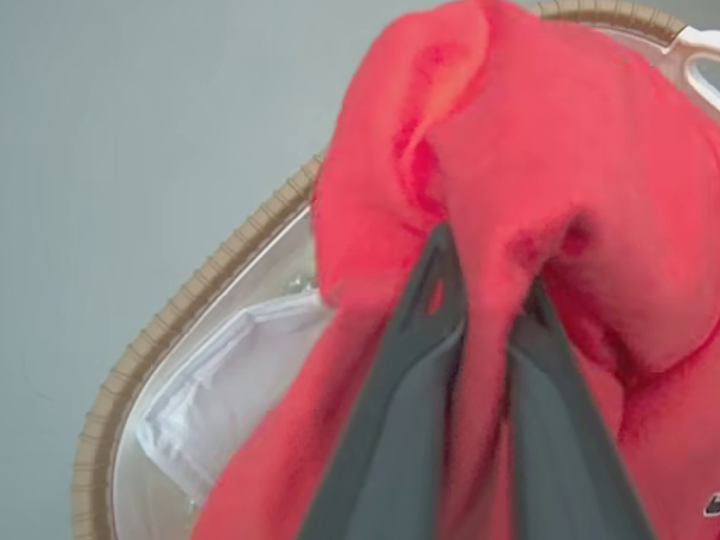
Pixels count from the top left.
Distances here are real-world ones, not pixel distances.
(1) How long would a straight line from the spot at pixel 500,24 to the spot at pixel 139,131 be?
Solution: 34.5 cm
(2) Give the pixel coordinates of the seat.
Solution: I can't spot any seat.
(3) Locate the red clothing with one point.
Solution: 554,146
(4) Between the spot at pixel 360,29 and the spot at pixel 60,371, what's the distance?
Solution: 28.5 cm
